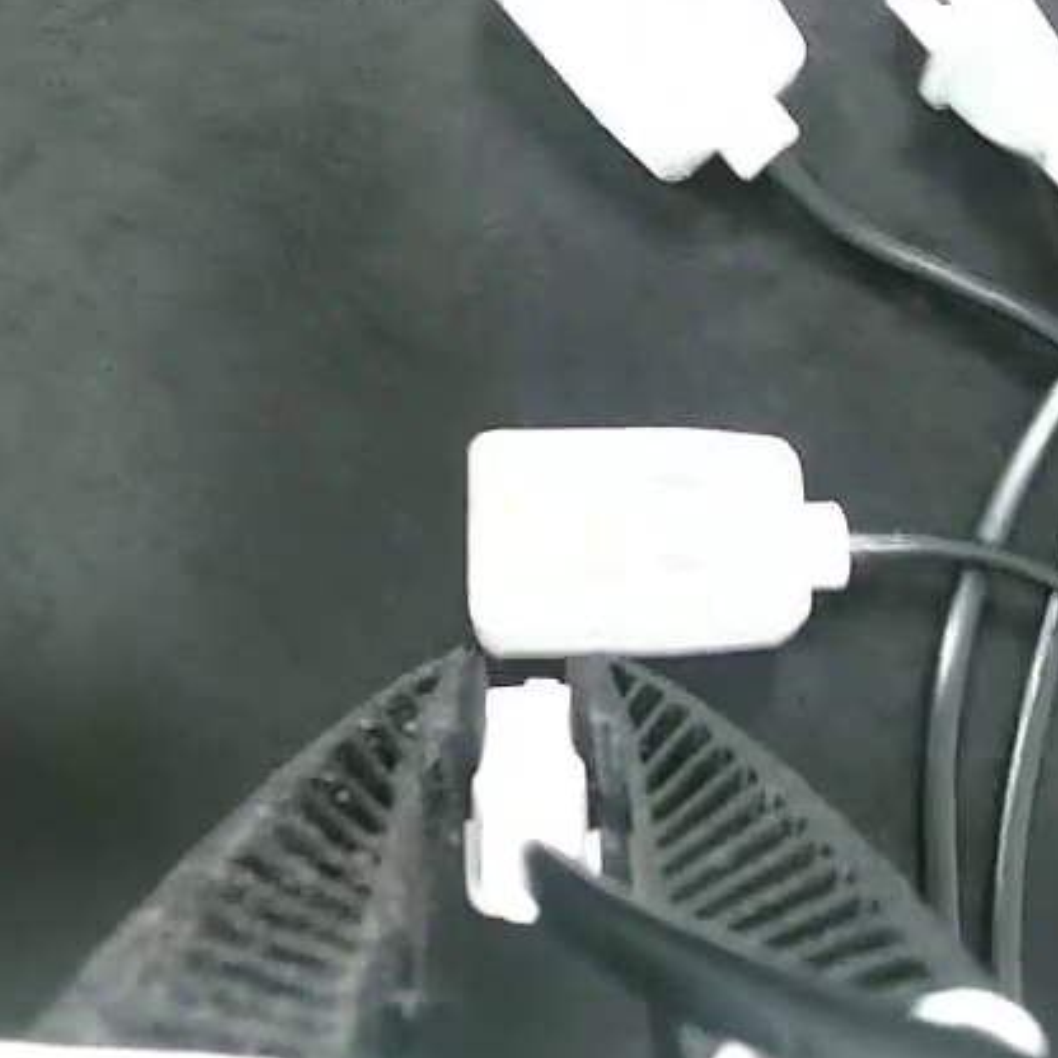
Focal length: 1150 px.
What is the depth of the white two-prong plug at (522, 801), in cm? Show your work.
Actual size ≈ 1.2 cm
Edges: (471, 801), (588, 801)
Size in the image = 588 − 471 = 117 px
Depth = focal length × actual size ÷ size in the image = 1150 × 1.2 ÷ 117 = 11.8 cm
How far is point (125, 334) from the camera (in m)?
0.186
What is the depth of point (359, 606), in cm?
18.2
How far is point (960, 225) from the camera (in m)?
0.194
